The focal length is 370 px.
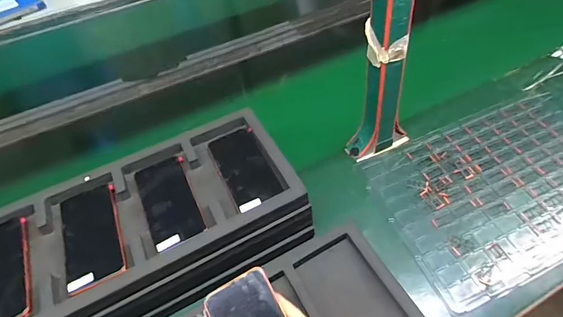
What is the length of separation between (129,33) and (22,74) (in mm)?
453

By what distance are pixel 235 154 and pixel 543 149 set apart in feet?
1.906

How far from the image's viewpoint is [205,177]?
607mm

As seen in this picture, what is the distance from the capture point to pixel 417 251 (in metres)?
0.594

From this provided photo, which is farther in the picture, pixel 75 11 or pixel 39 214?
pixel 75 11

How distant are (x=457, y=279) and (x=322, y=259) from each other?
0.207 meters

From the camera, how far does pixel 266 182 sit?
57.9 centimetres

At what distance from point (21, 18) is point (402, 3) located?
1.316m

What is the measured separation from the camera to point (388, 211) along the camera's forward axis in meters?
0.650

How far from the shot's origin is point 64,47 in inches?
63.10

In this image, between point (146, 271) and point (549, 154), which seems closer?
point (146, 271)

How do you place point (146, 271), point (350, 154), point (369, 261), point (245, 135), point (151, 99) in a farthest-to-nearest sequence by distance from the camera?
1. point (151, 99)
2. point (350, 154)
3. point (245, 135)
4. point (369, 261)
5. point (146, 271)

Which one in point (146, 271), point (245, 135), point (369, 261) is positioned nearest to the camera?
point (146, 271)

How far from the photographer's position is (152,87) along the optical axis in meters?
0.981

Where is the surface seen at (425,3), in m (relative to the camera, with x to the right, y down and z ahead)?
(0.617, -0.660, 1.543)

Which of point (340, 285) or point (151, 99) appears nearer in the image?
point (340, 285)

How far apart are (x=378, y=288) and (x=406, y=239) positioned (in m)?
0.104

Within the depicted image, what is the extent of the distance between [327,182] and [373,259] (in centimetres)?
17.7

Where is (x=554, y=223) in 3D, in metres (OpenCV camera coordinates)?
(0.451, 0.107, 0.593)

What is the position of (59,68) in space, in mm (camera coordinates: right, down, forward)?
(-933, -383, 1629)

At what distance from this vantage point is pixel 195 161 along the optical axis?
2.044 feet

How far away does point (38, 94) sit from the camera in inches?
65.30

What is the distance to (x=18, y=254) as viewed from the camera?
56.3cm
